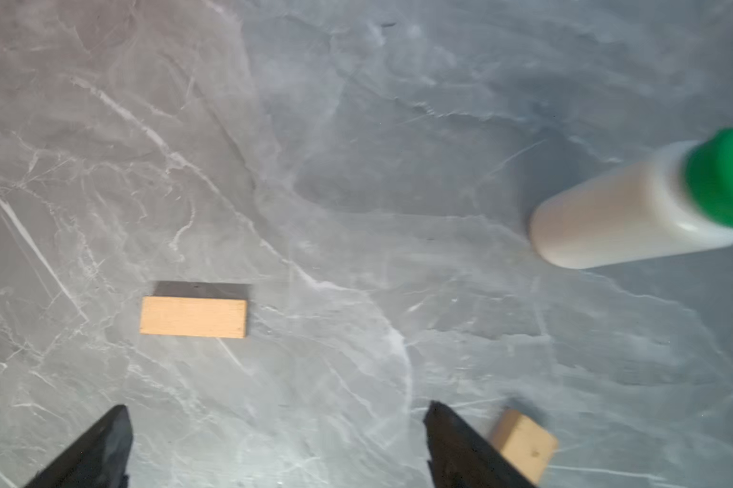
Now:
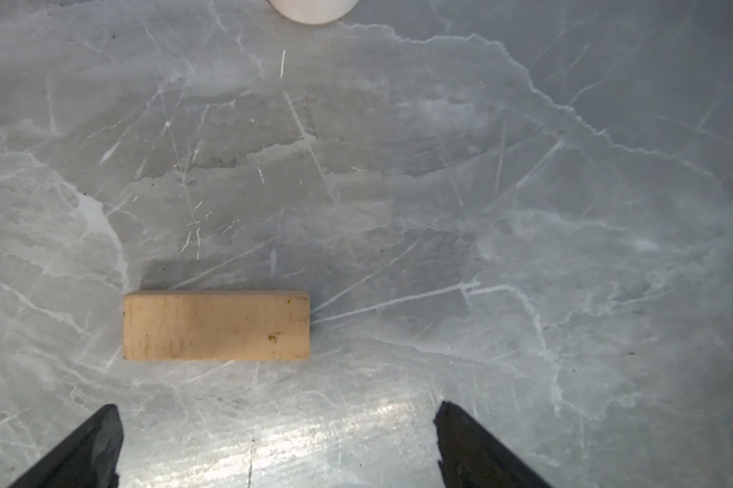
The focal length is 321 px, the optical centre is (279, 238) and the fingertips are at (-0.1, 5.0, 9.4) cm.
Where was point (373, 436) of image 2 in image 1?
out of view
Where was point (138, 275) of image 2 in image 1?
[418, 390]
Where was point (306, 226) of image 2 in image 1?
[536, 394]
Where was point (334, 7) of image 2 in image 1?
[582, 263]
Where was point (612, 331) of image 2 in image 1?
out of view
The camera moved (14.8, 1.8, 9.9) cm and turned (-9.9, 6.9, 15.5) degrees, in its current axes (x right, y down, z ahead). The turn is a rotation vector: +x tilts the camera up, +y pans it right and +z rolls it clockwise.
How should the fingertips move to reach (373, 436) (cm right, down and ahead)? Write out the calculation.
Match in image 1: out of view, so can't triangulate
Depth: about 14.5 cm
Right of the camera: about 4.3 cm
Down from the camera: about 8.4 cm
Offset = (right, down, depth) - fingertips = (4.3, 8.4, 14.5) - (-0.1, 5.0, 9.4) = (4.4, 3.4, 5.1) cm
Between the fingers? no
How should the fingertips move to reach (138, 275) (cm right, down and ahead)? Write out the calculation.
Match in image 1: (418, 390)
Lens distortion: small
Without the rotation = (418, 390) rotated by (9.9, -6.9, -15.5) degrees = (393, 289)
Shift in x = 393 - 138 = 255 px
Pixels from centre = 393 - 279 = 114 px
Depth = (focal length * move right - pixels from centre * move ahead) / shift = (321 * 14.8 - 114 * 9.9) / 255 = (4750.8 - 1128.6) / 255 = 3622.2 / 255 = 14.2 cm
Right of the camera = (x - centre x) * depth / focal length = (138 - 279) * 14.2 / 321 = -6.2 cm
Down from the camera = (y - centre y) * depth / focal length = (275 - 238) * 14.2 / 321 = 1.6 cm
Offset = (right, down, depth) - fingertips = (-6.2, 1.6, 14.2) - (-0.1, 5.0, 9.4) = (-6.1, -3.4, 4.8) cm
Between the fingers? no
